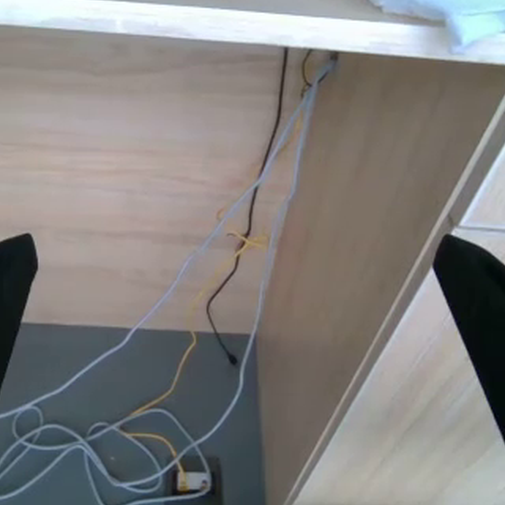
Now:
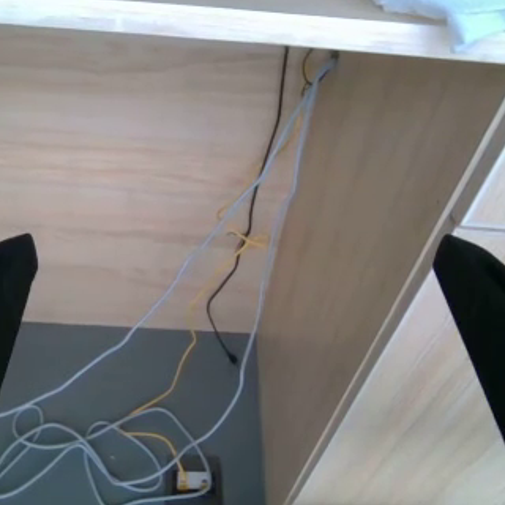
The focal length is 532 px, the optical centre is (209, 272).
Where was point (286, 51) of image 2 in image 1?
[285, 52]
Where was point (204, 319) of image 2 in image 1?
[204, 320]
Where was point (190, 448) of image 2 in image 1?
[189, 449]
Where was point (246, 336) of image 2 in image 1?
[246, 337]
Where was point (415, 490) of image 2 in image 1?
[415, 490]
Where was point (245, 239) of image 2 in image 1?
[245, 239]
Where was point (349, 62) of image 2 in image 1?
[348, 63]
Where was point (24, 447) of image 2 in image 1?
[24, 448]
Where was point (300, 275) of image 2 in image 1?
[300, 276]
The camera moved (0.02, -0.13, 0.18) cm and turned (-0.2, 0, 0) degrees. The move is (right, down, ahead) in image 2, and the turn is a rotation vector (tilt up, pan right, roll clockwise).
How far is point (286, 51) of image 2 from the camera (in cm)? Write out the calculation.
Match in image 1: (285, 52)
Lens distortion: small
With the camera's turn undone = (285, 52) rotated by (0.2, 0, 0) degrees = (285, 50)
Disparity in x = 285 − 286 = -1 px, too small to triangulate
Depth by eye ≈ 81.9 cm
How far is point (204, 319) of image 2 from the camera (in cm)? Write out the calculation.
Match in image 1: (204, 320)
Lens distortion: small
With the camera's turn undone = (204, 320) rotated by (0.2, 0, 0) degrees = (204, 318)
Disparity in y = 318 − 319 = -1 px, too small to triangulate
Depth by eye ≈ 129.2 cm
